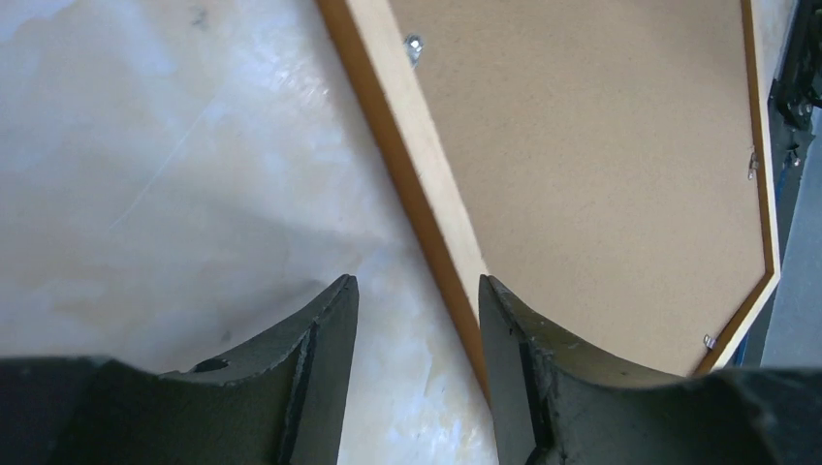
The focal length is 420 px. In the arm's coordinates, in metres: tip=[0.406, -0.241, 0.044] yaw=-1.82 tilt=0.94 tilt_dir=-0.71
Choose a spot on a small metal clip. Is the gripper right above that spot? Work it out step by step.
Small metal clip: at (415, 44)
Where the gripper would land: (387, 277)
Gap right in the picture ≈ 0.007 m
Gap up in the picture ≈ 0.091 m
Picture right, in the arm's axes = (cos(yaw), sin(yaw)) = (cos(-1.82), sin(-1.82)) = (-0.247, -0.969)
Picture up, in the arm's axes = (-sin(yaw), cos(yaw)) = (0.969, -0.247)
Move = gap right × picture right + gap up × picture up = 0.007 × (-0.247, -0.969) + 0.091 × (0.969, -0.247) = (0.086, -0.029) m
Target = tip + move = (0.406, -0.241) + (0.086, -0.029) = (0.492, -0.270) m
Length of the move = √(0.086² + (-0.029)²) = 0.091 m
Lined up (within 0.02 m)? 0.091 ≥ 0.02, so no
